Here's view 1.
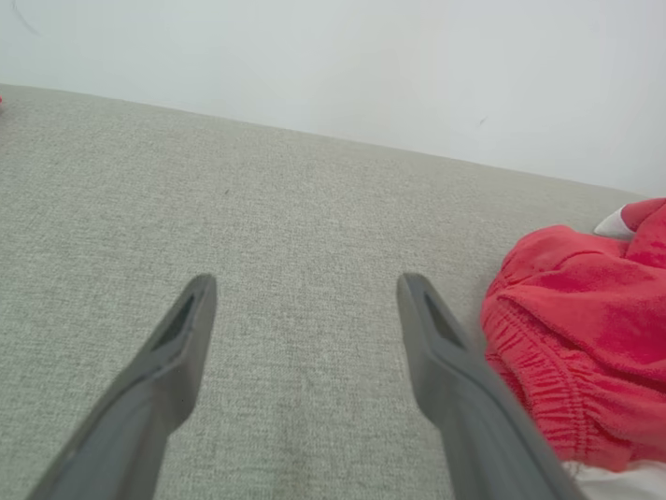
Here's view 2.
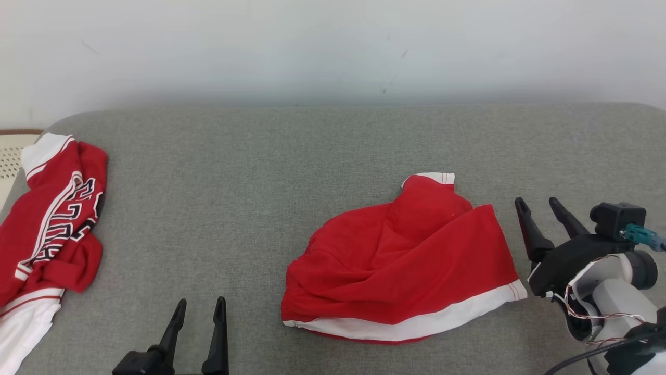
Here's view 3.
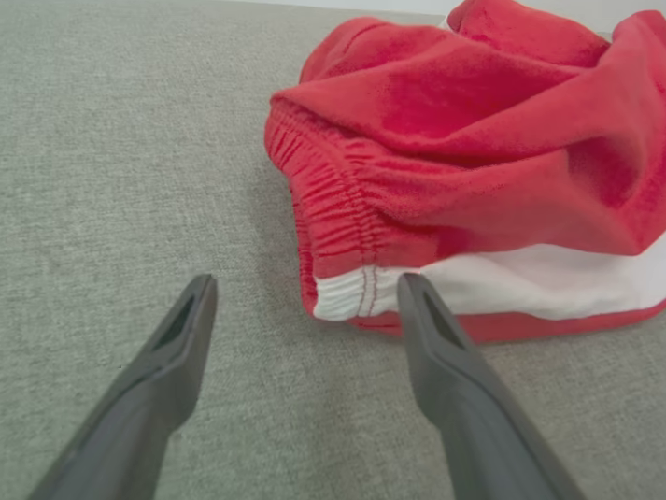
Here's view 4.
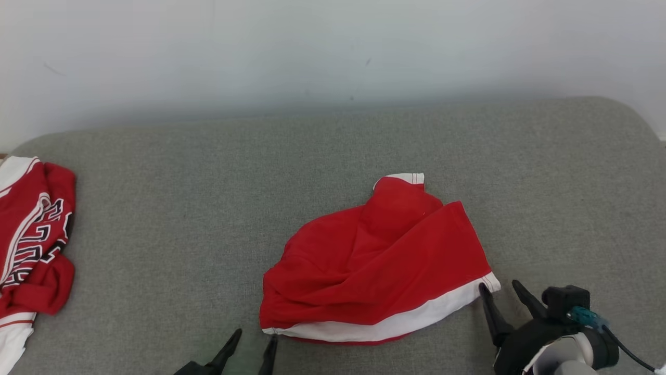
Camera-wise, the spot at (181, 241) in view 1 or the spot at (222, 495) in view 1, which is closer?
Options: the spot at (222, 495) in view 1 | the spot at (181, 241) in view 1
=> the spot at (222, 495) in view 1
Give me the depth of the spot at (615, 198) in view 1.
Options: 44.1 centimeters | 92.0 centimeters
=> 44.1 centimeters
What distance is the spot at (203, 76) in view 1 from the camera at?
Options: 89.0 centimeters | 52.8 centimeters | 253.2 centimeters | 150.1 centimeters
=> 52.8 centimeters
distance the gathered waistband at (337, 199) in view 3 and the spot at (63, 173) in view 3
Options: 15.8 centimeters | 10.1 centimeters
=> 10.1 centimeters
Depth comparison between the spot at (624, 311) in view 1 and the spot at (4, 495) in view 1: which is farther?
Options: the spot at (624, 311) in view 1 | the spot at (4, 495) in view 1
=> the spot at (624, 311) in view 1
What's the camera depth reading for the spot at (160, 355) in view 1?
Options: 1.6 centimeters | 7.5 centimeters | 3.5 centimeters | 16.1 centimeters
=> 7.5 centimeters
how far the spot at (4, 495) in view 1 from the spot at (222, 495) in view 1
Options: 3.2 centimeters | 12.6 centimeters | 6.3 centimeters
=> 6.3 centimeters
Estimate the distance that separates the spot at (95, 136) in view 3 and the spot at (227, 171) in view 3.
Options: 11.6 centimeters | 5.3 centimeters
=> 5.3 centimeters
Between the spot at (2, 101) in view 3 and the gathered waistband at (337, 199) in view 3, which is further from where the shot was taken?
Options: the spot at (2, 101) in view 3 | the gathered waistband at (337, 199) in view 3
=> the spot at (2, 101) in view 3
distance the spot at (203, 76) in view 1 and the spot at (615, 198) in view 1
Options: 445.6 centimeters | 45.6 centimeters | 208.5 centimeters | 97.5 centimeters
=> 45.6 centimeters
